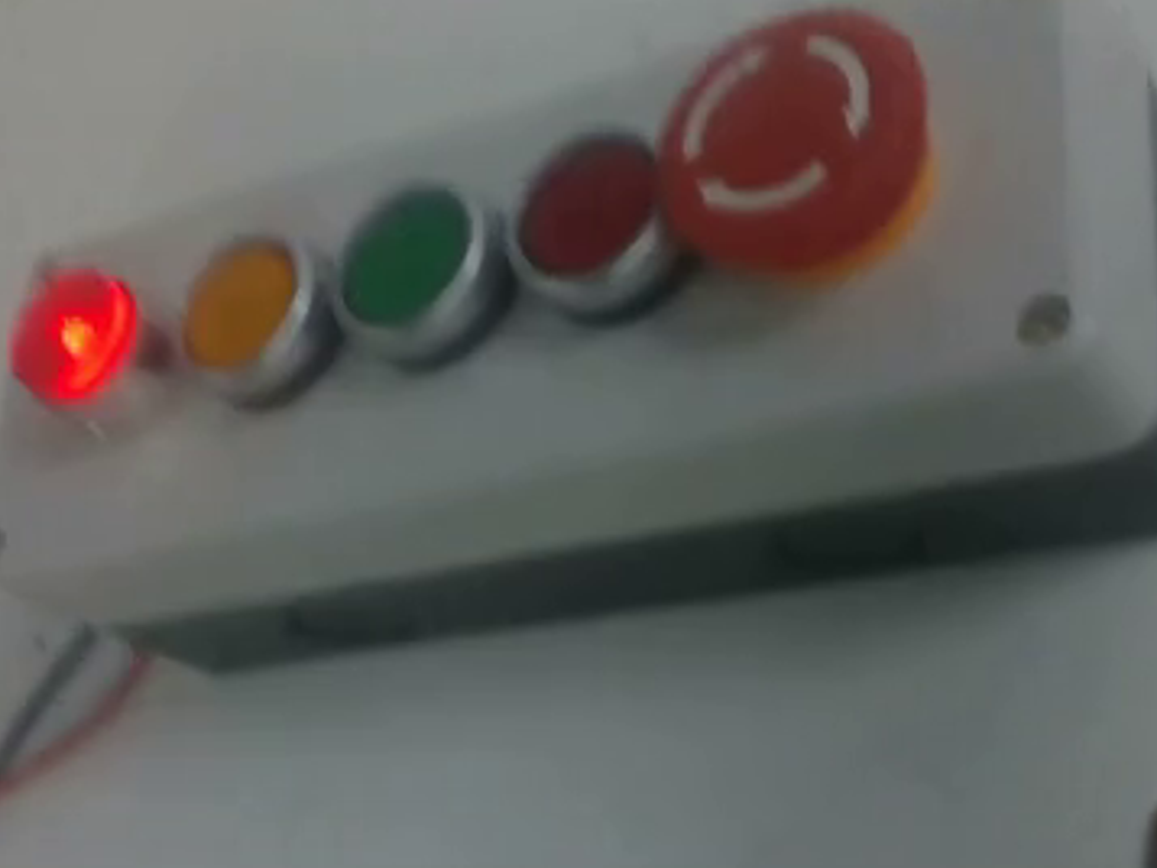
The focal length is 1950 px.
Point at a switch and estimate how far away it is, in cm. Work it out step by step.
Location: (76, 335)
Edges: (24, 387), (125, 286)
Apparent span = sqrt((125 - 24)^2 + (387 - 286)^2) = 143 px
Real span ≈ 2.4 cm
Depth = focal length * real span / apparent span = 1950 * 2.4 / 143 = 32.7 cm
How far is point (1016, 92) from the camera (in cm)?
26.6
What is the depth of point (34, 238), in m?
0.485
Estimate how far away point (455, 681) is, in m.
0.365
